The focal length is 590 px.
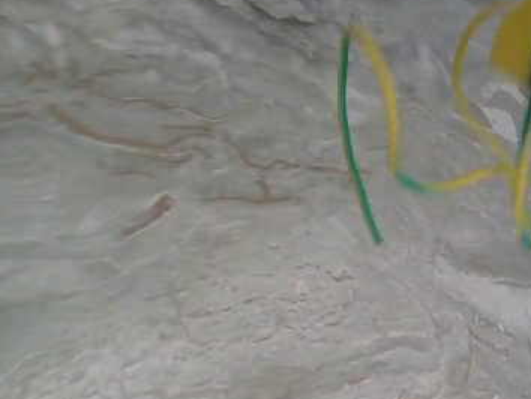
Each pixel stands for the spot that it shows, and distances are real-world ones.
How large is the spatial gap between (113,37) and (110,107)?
28 millimetres

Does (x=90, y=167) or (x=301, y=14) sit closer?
(x=90, y=167)

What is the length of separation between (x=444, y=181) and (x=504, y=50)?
0.428 ft

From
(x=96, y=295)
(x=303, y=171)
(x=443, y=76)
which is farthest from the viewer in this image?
(x=443, y=76)

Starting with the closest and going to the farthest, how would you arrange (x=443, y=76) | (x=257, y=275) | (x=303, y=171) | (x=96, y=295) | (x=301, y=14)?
(x=96, y=295) < (x=257, y=275) < (x=303, y=171) < (x=301, y=14) < (x=443, y=76)

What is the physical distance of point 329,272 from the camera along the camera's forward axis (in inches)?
10.34

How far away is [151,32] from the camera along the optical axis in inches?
9.79

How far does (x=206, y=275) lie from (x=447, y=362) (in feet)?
0.450

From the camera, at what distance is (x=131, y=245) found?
0.727 feet

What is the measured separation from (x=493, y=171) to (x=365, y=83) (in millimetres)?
103

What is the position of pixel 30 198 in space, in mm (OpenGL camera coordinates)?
(-77, 0, -209)

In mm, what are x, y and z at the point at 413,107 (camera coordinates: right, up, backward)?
(81, 50, -318)

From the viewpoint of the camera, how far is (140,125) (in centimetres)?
23.6

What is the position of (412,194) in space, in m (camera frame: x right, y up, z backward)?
(0.076, 0.003, -0.301)

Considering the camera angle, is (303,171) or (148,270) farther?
(303,171)

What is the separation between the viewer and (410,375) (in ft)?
0.890

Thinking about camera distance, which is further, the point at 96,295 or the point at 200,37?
the point at 200,37

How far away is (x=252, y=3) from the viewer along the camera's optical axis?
0.279 m

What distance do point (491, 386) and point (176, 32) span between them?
0.768 feet

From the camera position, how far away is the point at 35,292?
0.661 feet

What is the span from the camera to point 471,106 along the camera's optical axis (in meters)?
0.347

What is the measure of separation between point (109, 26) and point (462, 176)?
198 millimetres

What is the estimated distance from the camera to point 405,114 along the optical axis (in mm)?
314
